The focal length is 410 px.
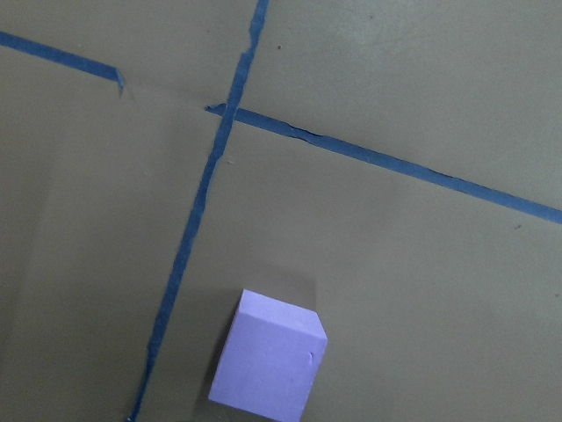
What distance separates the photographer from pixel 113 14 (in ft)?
1.003

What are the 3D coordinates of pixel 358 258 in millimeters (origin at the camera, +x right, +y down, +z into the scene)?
(60, 39, 319)

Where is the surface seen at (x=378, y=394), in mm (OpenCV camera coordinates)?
(77, 147, 323)

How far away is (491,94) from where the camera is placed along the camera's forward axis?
1.036 feet

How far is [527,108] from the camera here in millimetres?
317

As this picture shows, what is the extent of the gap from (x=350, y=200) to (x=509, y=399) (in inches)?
8.17

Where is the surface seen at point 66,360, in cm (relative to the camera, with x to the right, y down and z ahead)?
(-16.8, 11.8, 31.5)

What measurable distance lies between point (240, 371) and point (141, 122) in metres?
0.194

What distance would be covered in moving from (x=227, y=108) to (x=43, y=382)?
0.257m

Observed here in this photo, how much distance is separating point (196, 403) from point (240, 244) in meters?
0.130

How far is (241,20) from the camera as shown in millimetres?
308

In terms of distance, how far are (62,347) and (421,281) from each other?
285 mm

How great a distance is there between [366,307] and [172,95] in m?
0.223

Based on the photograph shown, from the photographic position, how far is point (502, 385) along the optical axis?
0.326m

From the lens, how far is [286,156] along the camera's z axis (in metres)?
0.314

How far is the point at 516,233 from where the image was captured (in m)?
0.322

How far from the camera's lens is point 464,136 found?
12.47 inches

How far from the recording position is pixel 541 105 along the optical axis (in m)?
0.317
